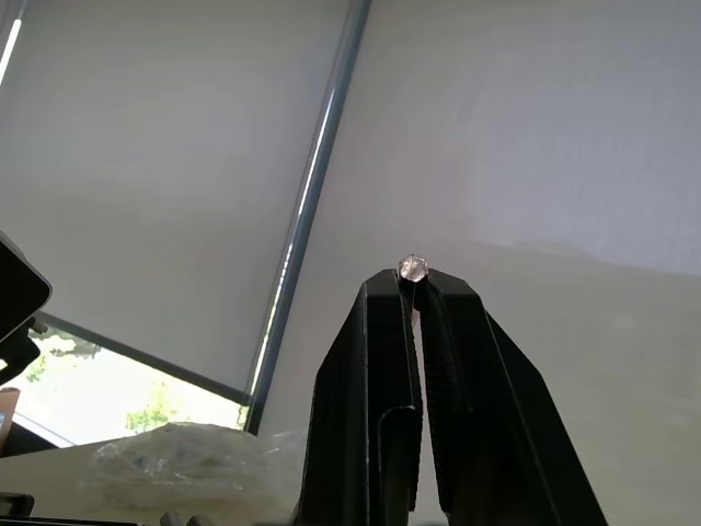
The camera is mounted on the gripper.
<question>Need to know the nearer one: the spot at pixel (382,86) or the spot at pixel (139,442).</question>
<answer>The spot at pixel (139,442).</answer>
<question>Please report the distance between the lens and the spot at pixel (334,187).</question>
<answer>81.2 centimeters.</answer>
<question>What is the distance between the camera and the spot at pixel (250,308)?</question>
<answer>84.8 centimeters.</answer>
